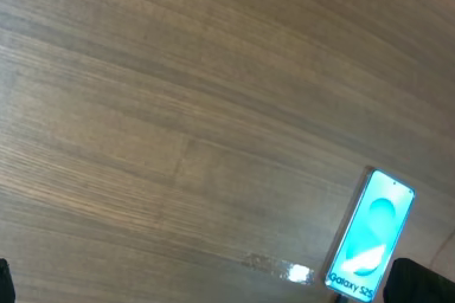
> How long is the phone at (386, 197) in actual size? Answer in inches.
My estimate is 5.7 inches.
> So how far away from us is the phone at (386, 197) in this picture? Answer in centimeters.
Somewhere near 44.5 centimeters.
